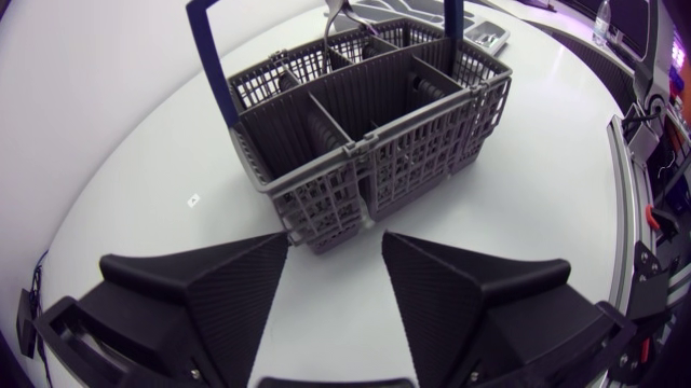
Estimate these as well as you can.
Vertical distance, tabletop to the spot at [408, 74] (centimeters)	9.3
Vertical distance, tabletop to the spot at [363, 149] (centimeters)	11.5
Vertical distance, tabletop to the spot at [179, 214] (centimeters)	0.0
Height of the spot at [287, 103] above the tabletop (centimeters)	11.0
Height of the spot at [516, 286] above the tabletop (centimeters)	16.2
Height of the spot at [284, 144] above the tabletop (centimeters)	7.8
